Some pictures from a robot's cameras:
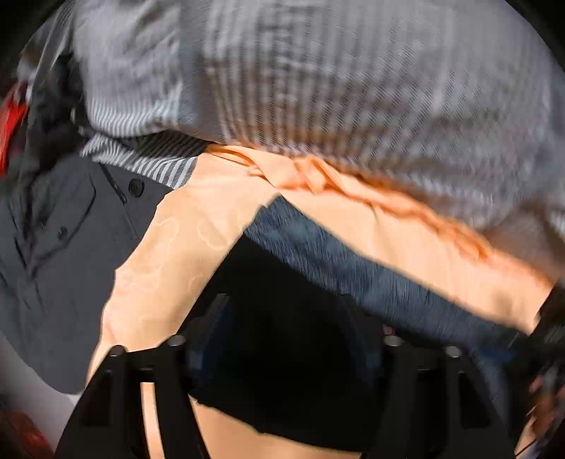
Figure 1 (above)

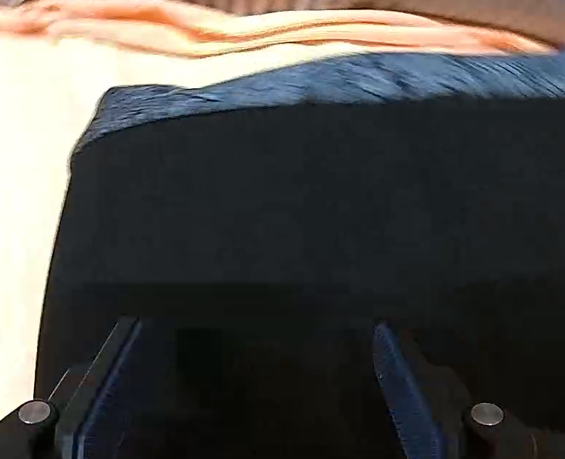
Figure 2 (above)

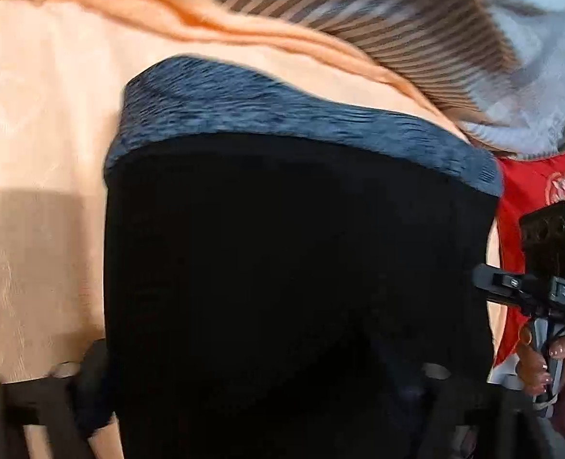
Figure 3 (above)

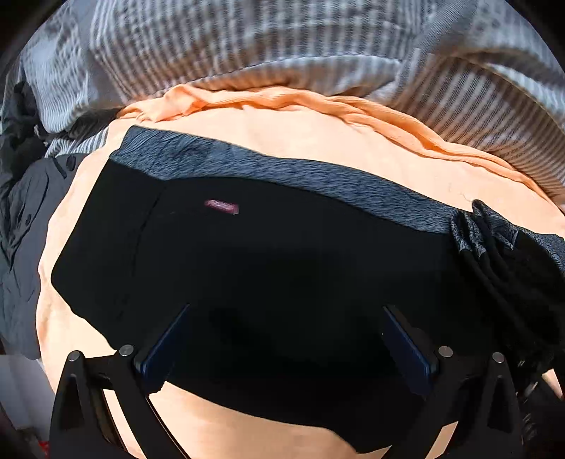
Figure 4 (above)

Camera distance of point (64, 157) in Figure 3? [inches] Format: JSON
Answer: {"value_in": 4.1}
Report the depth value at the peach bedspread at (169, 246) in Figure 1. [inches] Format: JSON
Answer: {"value_in": 7.8}
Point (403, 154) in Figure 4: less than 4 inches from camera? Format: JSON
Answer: {"value": false}
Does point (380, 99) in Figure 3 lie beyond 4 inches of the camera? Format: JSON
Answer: {"value": true}
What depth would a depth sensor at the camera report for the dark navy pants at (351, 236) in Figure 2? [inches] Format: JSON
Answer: {"value_in": 6.0}
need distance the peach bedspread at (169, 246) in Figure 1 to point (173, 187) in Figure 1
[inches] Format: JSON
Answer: {"value_in": 3.4}
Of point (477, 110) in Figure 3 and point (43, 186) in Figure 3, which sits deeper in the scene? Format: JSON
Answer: {"value": "point (477, 110) in Figure 3"}
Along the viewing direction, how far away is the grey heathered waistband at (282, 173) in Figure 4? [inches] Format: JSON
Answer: {"value_in": 5.9}
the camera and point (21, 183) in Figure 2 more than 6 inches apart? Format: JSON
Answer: {"value": true}
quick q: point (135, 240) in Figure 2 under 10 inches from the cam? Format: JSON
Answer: {"value": true}
